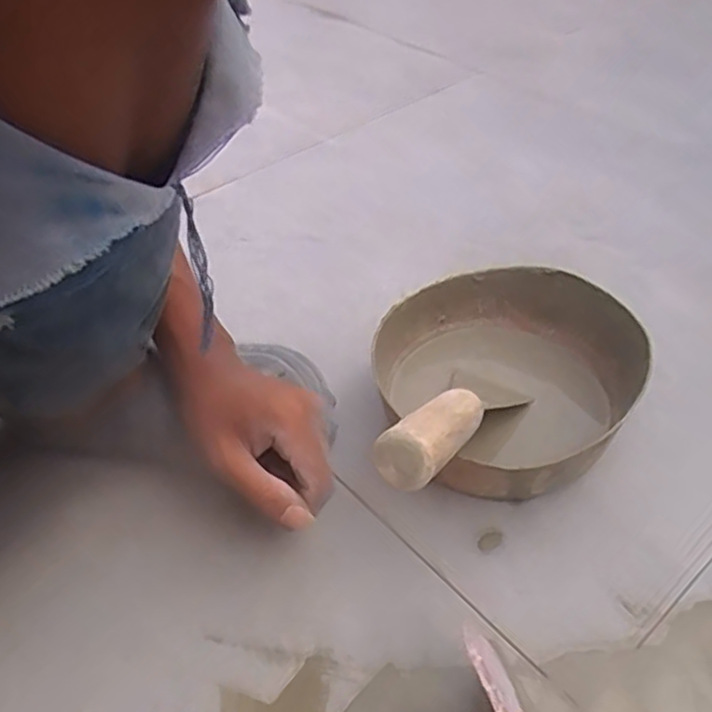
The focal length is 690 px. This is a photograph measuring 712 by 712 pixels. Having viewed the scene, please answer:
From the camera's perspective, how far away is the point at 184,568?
440 mm

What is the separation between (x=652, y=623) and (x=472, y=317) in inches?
10.07

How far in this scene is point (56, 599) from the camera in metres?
0.428

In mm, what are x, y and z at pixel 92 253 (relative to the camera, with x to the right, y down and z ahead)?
(-87, -34, 227)

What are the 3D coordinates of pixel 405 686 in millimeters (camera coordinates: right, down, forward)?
(28, 185, 385)

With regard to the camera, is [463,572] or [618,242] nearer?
[463,572]

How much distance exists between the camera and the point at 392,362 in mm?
535

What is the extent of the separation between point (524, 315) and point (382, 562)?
9.10 inches

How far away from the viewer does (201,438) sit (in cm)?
41.6

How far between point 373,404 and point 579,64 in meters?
0.688

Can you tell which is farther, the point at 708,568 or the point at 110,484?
the point at 110,484

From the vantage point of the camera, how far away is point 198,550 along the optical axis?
44.8cm

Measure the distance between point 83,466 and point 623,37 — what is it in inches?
39.69

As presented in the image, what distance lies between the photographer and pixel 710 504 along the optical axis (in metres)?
0.468

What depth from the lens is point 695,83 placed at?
3.111ft

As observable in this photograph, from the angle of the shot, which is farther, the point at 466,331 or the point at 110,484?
the point at 466,331

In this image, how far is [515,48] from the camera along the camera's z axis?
1.016 meters

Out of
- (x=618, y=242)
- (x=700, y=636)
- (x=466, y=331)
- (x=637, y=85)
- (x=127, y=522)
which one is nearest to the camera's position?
(x=700, y=636)

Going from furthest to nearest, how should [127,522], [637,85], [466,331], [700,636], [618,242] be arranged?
[637,85] > [618,242] > [466,331] > [127,522] > [700,636]

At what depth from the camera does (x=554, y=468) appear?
420 millimetres

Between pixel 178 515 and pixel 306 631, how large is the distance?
120mm

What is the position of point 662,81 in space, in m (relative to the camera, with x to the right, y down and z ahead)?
(0.427, -0.382, 0.956)

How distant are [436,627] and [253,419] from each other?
0.541 ft
